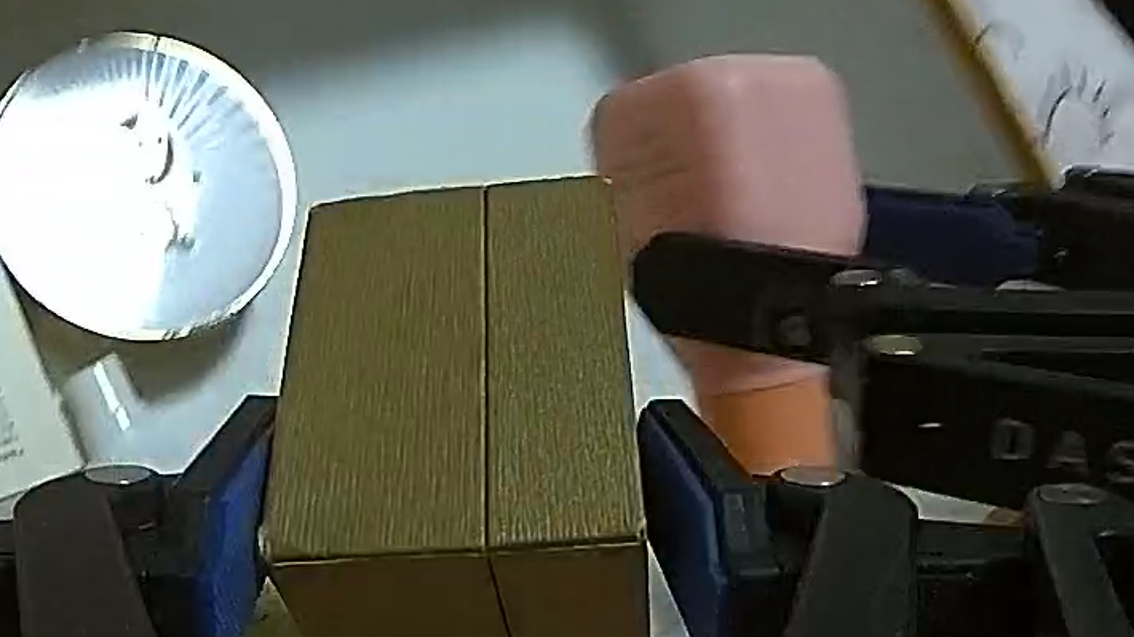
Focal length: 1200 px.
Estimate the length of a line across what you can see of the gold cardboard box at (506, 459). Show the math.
Physical size ≈ 3.9 cm
Endpoints: (270, 479), (635, 449)
Apparent size = √((635 − 270)² + (479 − 449)²) = 366 px
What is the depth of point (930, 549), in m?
0.094
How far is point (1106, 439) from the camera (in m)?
0.128
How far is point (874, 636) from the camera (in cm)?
7.6
